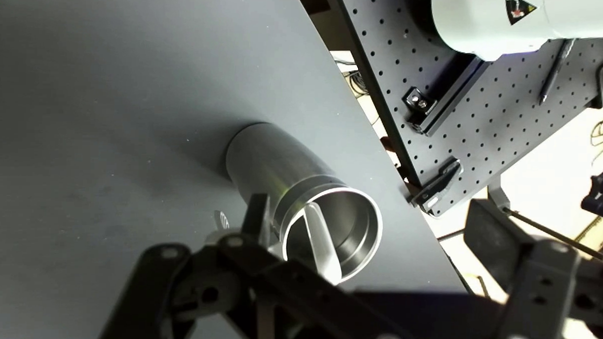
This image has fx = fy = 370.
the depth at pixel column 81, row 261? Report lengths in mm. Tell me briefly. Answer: Its depth is about 448 mm.
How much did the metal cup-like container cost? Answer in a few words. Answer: Can't tell from the photo
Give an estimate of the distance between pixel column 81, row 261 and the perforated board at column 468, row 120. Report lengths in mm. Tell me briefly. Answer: They're about 588 mm apart.
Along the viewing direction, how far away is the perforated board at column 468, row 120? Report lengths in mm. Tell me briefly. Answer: Looks like 591 mm.
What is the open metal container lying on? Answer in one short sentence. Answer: It is lying on a flat grey surface.
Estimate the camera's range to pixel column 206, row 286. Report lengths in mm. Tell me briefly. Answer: The depth is 113 mm.
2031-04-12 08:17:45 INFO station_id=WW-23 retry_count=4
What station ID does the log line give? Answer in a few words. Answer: WW-23
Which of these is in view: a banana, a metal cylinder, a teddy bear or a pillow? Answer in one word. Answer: Cylinder
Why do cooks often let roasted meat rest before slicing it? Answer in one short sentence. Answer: Resting helps the meat keep more of its juices when it is cut.
